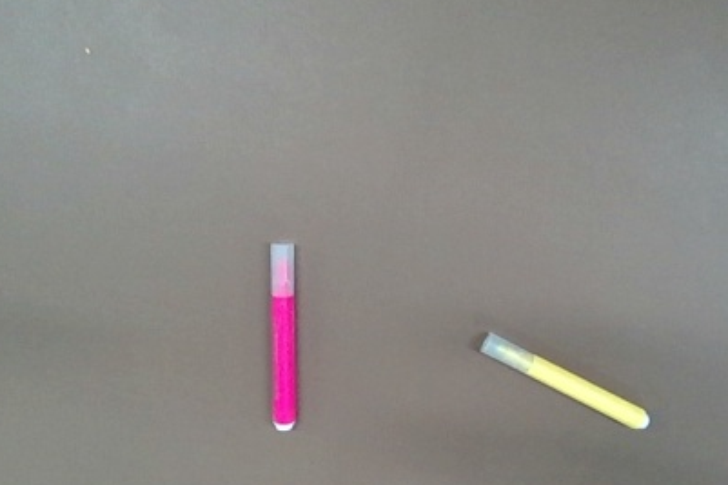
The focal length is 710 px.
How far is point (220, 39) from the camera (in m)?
0.45
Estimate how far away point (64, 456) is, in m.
0.51
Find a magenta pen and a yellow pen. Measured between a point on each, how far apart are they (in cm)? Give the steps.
Magenta pen: pixel (285, 336), depth ≈ 47.6 cm
Yellow pen: pixel (563, 382), depth ≈ 49.1 cm
Offset in the image plane ≈ 19.5 cm
Depth offset = 49.1 - 47.6 = 1.5 cm
Distance = sqrt(offset in the image plane^2 + depth offset^2) = sqrt(19.5^2 + 1.5^2) = 19.6 cm
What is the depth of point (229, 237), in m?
0.47
